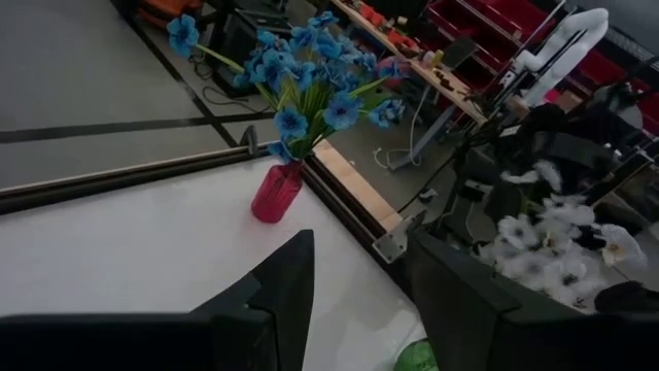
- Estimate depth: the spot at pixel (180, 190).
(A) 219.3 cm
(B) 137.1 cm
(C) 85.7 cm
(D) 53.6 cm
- D
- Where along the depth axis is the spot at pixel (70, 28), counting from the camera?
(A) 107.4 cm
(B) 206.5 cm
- B
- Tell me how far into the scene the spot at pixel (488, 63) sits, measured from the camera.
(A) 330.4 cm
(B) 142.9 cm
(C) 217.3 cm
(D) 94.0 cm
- A
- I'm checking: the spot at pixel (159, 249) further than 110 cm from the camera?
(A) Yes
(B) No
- B
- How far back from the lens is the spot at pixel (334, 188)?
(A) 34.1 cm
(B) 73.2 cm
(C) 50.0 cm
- B
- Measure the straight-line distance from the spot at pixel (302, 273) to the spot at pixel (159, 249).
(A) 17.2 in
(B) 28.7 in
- A
